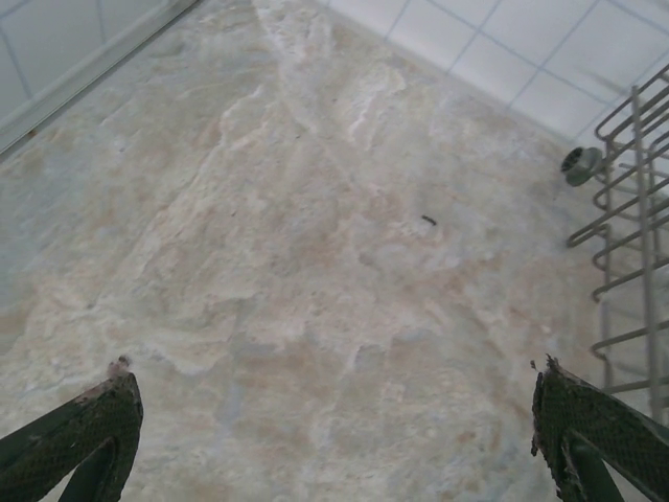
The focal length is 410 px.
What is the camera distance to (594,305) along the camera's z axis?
314mm

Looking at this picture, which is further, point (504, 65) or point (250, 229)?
point (504, 65)

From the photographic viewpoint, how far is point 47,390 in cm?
18.8

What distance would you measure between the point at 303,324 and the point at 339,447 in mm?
68

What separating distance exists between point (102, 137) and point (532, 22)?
1.222 feet

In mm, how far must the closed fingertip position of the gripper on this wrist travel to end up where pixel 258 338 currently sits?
140

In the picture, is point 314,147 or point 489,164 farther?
point 489,164

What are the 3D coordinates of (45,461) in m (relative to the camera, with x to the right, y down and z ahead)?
(-0.046, 0.033, 0.065)

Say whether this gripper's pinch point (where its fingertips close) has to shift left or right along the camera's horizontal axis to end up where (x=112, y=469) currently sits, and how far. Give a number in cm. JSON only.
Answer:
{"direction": "left", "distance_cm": 4.7}

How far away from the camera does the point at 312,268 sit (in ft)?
0.848

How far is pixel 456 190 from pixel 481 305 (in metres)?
0.098

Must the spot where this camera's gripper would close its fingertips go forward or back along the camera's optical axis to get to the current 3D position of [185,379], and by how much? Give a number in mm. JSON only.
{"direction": "forward", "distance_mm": 112}

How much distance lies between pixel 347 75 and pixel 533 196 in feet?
0.633

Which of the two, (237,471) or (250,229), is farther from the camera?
(250,229)

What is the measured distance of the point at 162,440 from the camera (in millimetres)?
192

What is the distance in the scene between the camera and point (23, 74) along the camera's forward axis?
28.2 cm

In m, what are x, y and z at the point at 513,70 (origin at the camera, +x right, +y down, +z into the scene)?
(0.181, -0.183, 0.408)

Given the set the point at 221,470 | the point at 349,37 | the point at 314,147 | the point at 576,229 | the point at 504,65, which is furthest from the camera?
the point at 504,65

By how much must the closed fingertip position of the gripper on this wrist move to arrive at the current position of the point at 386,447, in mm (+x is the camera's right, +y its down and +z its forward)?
(27, 72, 125)

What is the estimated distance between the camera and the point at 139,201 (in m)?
0.246

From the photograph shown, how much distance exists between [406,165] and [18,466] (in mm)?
303

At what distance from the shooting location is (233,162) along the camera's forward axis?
10.97 inches

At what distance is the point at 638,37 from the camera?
1.149 feet

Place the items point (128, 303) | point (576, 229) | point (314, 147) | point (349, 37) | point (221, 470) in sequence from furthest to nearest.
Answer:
1. point (349, 37)
2. point (576, 229)
3. point (314, 147)
4. point (128, 303)
5. point (221, 470)

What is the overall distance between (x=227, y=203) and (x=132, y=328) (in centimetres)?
9.5

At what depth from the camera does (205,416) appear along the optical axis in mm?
202

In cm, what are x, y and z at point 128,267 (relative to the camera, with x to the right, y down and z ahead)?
(-11.4, 0.8, 22.5)
